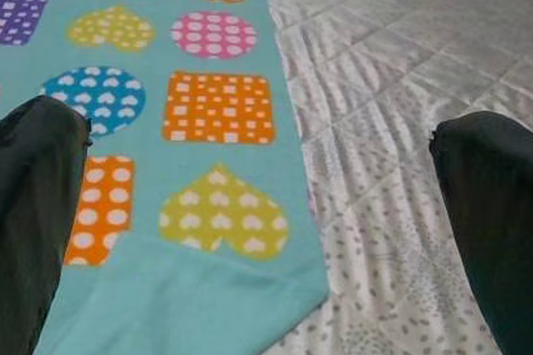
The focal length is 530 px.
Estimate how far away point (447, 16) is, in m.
0.948
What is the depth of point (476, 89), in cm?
77.7
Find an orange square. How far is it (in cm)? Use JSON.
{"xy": [212, 108], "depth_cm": 67.4}
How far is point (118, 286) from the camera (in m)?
0.462
